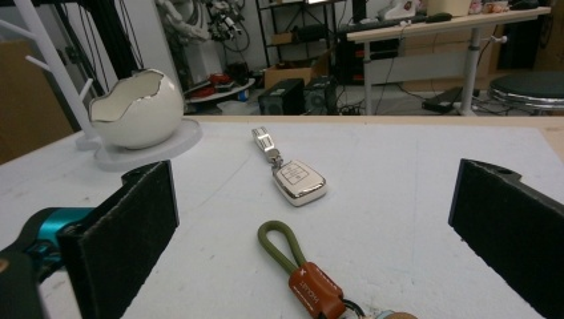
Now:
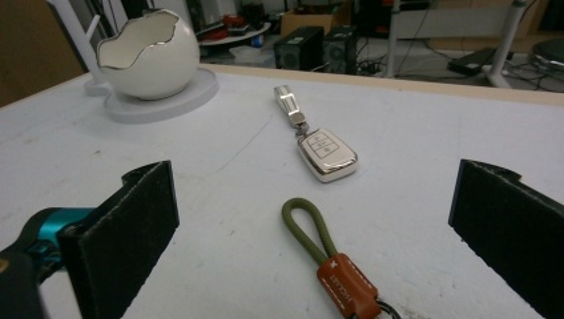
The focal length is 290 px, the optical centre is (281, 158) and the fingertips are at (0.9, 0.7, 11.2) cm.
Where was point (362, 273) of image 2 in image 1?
[329, 278]
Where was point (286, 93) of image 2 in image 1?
[263, 134]
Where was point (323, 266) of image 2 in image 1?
[294, 275]
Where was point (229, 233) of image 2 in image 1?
[209, 257]
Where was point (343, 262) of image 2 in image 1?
[312, 269]
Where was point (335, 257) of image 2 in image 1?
[304, 265]
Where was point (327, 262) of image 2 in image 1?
[297, 271]
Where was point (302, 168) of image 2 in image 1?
[277, 195]
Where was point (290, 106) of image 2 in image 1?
[266, 145]
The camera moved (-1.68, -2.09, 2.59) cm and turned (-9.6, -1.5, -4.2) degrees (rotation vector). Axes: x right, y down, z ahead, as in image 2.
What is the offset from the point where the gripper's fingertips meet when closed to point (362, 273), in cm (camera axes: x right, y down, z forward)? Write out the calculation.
In image 1: (329, 278)
Lens distortion: small
With the camera's turn undone = (329, 278) rotated by (9.6, 1.5, 4.2) degrees = (327, 228)
Shift in y = 228 - 273 = -45 px
Pixels from centre = 228 - 158 = 70 px
Depth = (focal length × move down - pixels from centre × move ahead) / shift = (290 × (-2.09) - 70 × 2.59) / (-45) = (-606.1 - 181.3) / (-45) = -787.4 / (-45) = 17.5 cm
Right of the camera = (x - centre x) × depth / focal length = (362 - 281) × 17.5 / 290 = 4.9 cm
Down from the camera = (y - centre y) × depth / focal length = (273 - 158) × 17.5 / 290 = 6.9 cm
Offset = (right, down, depth) - fingertips = (4.9, 6.9, 17.5) - (0.9, 0.7, 11.2) = (4.0, 6.2, 6.3) cm
Is that point where the fingertips would close? no
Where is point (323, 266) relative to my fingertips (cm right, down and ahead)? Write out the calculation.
In image 1: (294, 275)
Lens distortion: small
With the camera's turn undone = (294, 275) rotated by (9.6, 1.5, 4.2) degrees = (294, 223)
Shift in y = 223 - 266 = -43 px
Pixels from centre = 223 - 158 = 65 px
Depth = (focal length × move down - pixels from centre × move ahead) / shift = (290 × (-2.09) - 65 × 2.59) / (-43) = (-606.1 - 168.35) / (-43) = -774.45 / (-43) = 18.0 cm
Right of the camera = (x - centre x) × depth / focal length = (323 - 281) × 18.0 / 290 = 2.6 cm
Down from the camera = (y - centre y) × depth / focal length = (266 - 158) × 18.0 / 290 = 6.7 cm
Offset = (right, down, depth) - fingertips = (2.6, 6.7, 18.0) - (0.9, 0.7, 11.2) = (1.7, 6.0, 6.8) cm
Is that point where the fingertips would close? no
